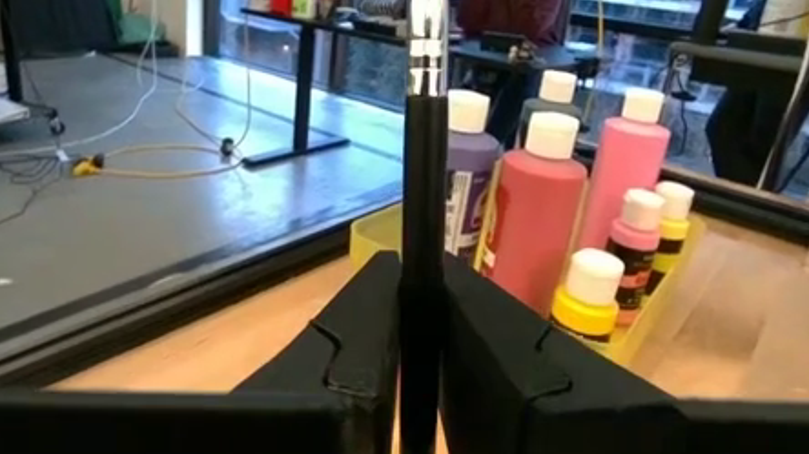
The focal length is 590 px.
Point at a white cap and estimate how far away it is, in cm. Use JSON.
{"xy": [594, 267], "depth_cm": 30.9}
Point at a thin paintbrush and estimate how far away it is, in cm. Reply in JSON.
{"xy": [425, 161], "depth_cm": 8.5}
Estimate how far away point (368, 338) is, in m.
0.070
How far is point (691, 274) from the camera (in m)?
0.537
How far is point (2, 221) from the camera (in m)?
2.227
